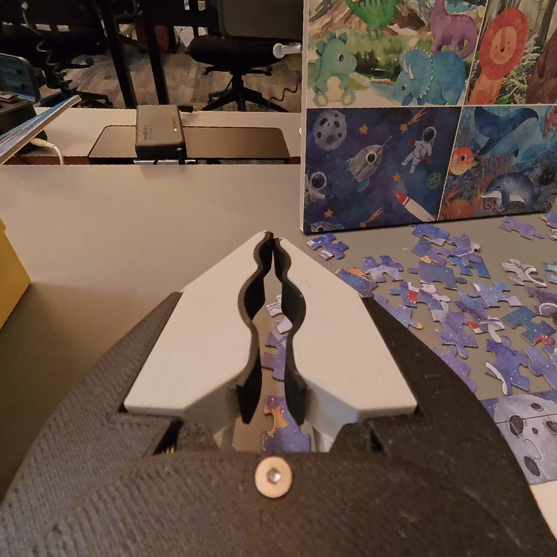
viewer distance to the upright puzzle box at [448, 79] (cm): 26.3
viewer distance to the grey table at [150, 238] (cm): 28.7
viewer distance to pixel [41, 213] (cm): 29.8
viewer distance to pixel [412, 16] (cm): 23.4
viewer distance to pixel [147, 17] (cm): 126.1
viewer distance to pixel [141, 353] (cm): 7.7
